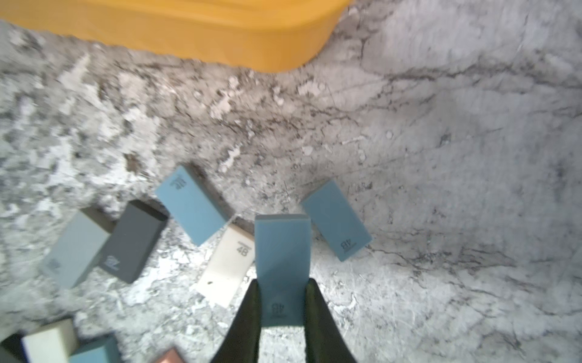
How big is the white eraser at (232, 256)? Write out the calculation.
Physical span: about 4.8 cm
Edges: (209, 300), (246, 232)
Span in pixels = sqrt((246 - 209)^2 + (300 - 232)^2) = 77 px
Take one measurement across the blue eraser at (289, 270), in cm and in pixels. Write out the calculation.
Physical span: about 2.2 cm
Edges: (256, 270), (309, 270)
Span in pixels = 309 - 256 = 53 px
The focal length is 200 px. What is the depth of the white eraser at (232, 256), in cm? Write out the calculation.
Distance from the camera = focal length * physical span / span in pixels = 200 * 4.8 / 77 = 12.5 cm
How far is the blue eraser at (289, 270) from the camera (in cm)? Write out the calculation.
Distance from the camera = focal length * physical span / span in pixels = 200 * 2.2 / 53 = 8.3 cm
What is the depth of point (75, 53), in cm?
13.7
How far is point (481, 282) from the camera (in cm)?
13.9
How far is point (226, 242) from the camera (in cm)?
13.2
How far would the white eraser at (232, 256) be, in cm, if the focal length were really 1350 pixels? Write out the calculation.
Distance from the camera = focal length * physical span / span in pixels = 1350 * 4.8 / 77 = 84.2 cm
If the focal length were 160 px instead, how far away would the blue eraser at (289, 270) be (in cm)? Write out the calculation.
Distance from the camera = focal length * physical span / span in pixels = 160 * 2.2 / 53 = 6.6 cm
